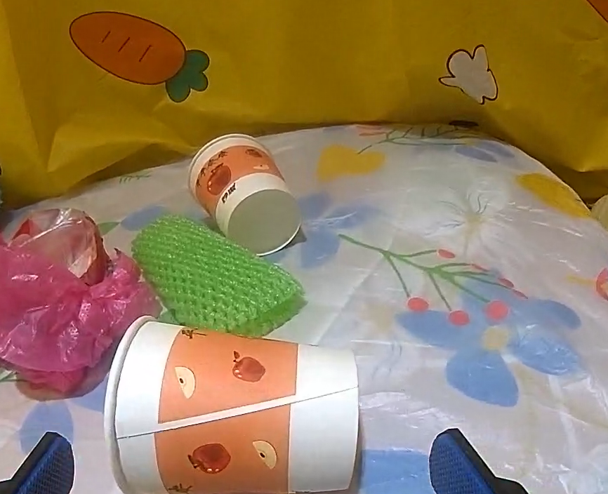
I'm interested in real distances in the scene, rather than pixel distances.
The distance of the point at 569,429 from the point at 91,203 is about 44.6 centimetres.
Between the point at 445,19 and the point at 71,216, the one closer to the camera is the point at 71,216.
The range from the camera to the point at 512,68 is 37.7 centimetres.
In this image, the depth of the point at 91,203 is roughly 41.4 centimetres.
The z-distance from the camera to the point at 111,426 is 12.0 centimetres.
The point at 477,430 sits 16.7 centimetres from the camera.
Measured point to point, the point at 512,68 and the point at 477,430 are 36.1 centimetres apart.
